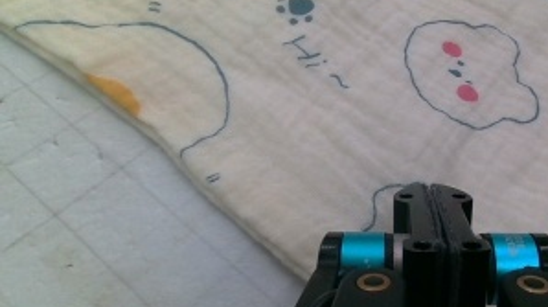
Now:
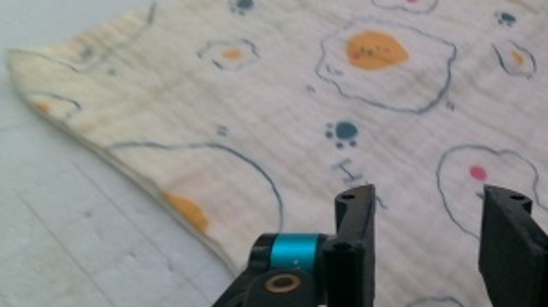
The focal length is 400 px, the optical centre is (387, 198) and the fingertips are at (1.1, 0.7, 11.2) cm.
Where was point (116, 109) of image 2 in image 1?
out of view
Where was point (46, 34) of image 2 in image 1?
out of view
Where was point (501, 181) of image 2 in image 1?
[477, 57]
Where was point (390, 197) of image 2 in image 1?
[351, 76]
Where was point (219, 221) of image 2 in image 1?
[154, 104]
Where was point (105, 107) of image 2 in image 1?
out of view
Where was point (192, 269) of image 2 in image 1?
[124, 156]
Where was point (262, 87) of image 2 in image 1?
out of view
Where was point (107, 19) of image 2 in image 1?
out of view
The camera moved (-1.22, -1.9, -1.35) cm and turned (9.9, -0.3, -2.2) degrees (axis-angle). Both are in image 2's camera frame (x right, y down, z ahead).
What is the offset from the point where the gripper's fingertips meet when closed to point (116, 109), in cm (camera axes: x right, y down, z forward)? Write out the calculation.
Same point in image 1: out of view, so can't triangulate
Depth ≈ 17.3 cm
Right of the camera ≈ -11.9 cm
Down from the camera ≈ -3.9 cm
Offset = (right, down, depth) − fingertips = (-11.9, -3.9, 17.3) − (1.1, 0.7, 11.2) = (-13.0, -4.6, 6.1) cm
If I closed now, would that point be between the fingertips? no
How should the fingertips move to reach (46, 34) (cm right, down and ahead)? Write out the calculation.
Same point in image 1: out of view, so can't triangulate
Depth ≈ 19.9 cm
Right of the camera ≈ -17.2 cm
Down from the camera ≈ -8.3 cm
Offset = (right, down, depth) − fingertips = (-17.2, -8.3, 19.9) − (1.1, 0.7, 11.2) = (-18.3, -9.0, 8.7) cm
If I closed now, would that point be between the fingertips? no
